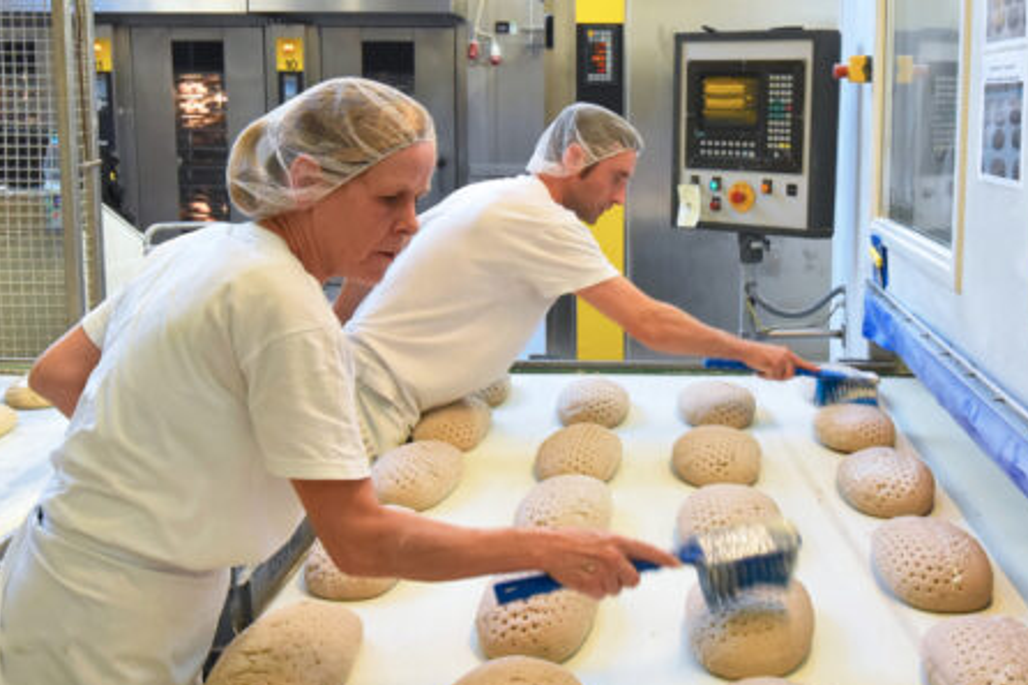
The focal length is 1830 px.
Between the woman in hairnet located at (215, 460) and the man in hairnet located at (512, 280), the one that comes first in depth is the woman in hairnet.
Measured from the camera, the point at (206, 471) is 2.66 m away.
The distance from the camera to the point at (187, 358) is 2.58 m.
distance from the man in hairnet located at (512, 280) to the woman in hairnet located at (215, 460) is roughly 1.32 m
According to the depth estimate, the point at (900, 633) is 2.92 m from the camera.
